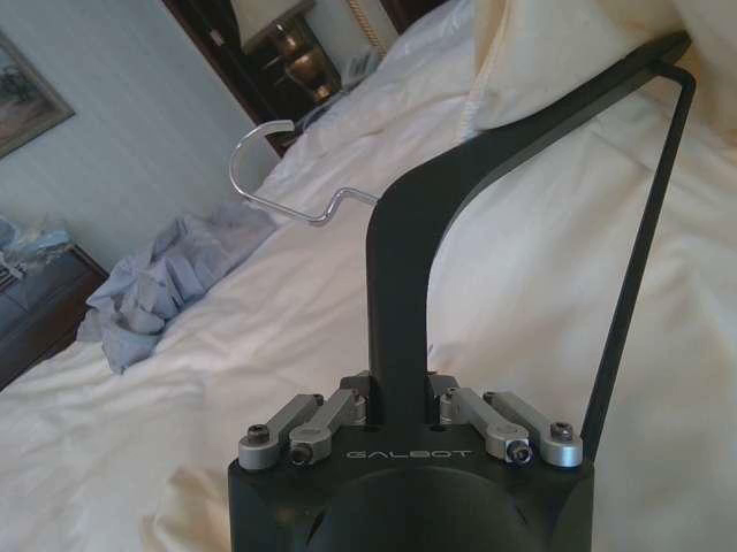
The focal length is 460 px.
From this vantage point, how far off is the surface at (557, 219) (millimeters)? The depth is 371 millimeters.
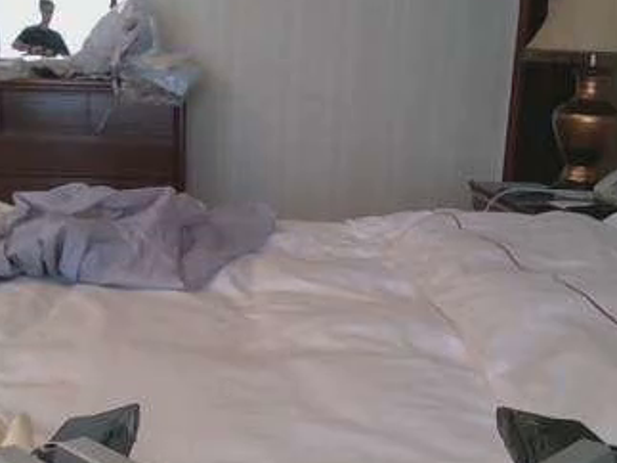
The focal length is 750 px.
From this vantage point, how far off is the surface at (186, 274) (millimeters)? The depth is 1182 millimeters.
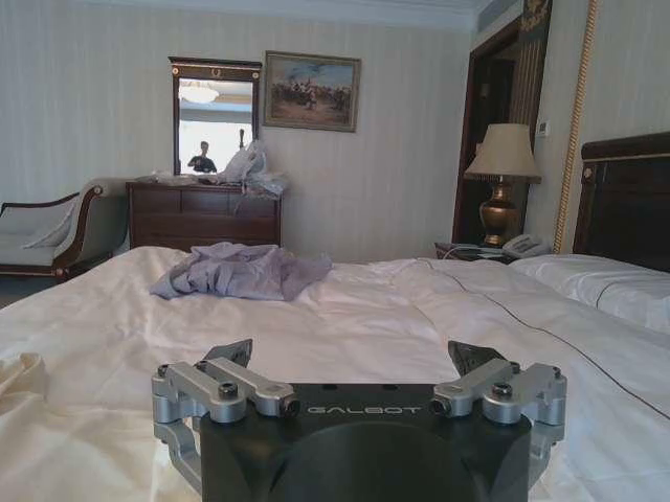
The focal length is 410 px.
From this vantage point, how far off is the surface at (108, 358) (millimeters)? The depth is 738 millimeters.
